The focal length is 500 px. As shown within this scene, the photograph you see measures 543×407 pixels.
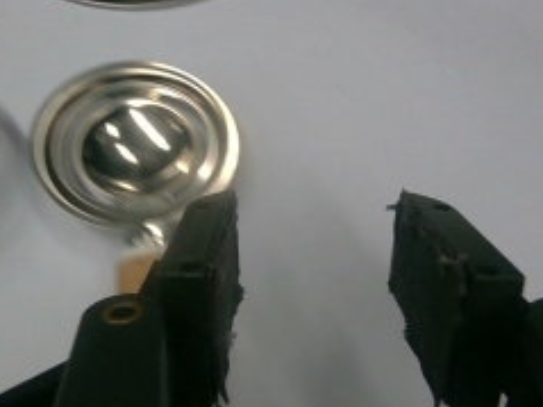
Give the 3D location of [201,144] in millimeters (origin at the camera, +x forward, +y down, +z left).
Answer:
(187, -22, 27)

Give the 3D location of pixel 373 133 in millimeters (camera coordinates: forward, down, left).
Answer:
(211, -30, -43)

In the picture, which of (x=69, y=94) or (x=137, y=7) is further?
(x=137, y=7)

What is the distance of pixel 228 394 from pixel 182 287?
93 mm

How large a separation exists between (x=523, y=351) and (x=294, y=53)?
0.602ft

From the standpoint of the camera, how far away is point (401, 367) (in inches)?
6.50

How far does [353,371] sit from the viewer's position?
162mm

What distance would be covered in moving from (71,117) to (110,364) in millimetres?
143

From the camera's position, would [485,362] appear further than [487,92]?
No

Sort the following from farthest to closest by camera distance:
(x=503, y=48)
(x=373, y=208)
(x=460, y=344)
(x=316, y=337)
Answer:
(x=503, y=48)
(x=373, y=208)
(x=316, y=337)
(x=460, y=344)

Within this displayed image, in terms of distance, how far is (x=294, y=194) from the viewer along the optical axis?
0.19 metres

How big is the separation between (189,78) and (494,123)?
13.4cm

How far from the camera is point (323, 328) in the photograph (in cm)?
16.8

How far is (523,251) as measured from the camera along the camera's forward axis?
0.19 m

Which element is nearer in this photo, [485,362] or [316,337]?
[485,362]

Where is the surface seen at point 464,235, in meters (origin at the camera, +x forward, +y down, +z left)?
(0.085, 0.005, -0.033)

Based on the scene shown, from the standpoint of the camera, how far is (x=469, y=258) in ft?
0.25

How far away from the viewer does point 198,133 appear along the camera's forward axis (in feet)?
0.62

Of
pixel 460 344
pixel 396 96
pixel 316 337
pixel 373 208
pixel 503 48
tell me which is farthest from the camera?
pixel 503 48

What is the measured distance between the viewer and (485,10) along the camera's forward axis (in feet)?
0.84

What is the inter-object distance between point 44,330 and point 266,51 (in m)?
0.15

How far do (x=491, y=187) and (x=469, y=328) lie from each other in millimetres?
145

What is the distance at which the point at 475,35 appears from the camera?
24.7 centimetres
